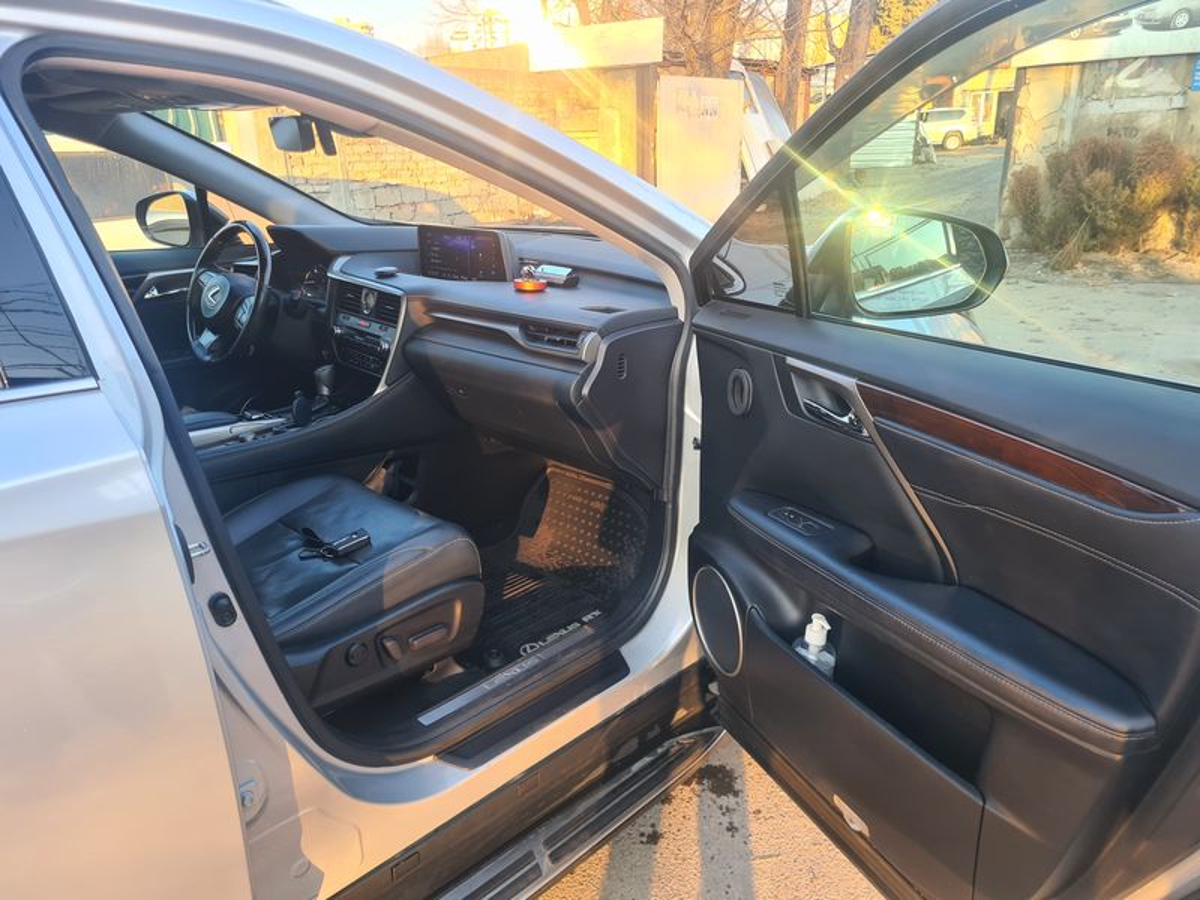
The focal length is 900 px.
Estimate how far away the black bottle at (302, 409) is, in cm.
198.0
